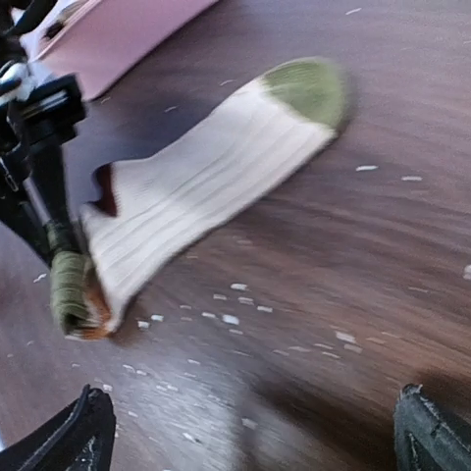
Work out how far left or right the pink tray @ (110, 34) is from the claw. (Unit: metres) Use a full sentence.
I need to move sideways to line up with the pink tray @ (110, 34), and the move is 0.140 m to the left.
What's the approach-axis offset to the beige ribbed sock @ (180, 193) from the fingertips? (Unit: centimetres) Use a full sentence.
Depth-wise, along the approach, the beige ribbed sock @ (180, 193) lies in front of the fingers by 11.7 cm.
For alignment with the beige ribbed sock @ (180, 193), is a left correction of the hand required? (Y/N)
Y.
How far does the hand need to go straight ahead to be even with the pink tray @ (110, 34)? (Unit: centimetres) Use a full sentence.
For the fingertips to be even with the pink tray @ (110, 34), the arm must advance 26.7 cm.
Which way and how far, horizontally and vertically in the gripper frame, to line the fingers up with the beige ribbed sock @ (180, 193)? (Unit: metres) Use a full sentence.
The in-plane displacement from the gripper axis to the beige ribbed sock @ (180, 193) amounts to 0.040 m to the left and 0.033 m up.
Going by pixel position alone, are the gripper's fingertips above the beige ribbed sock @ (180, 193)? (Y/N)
N.
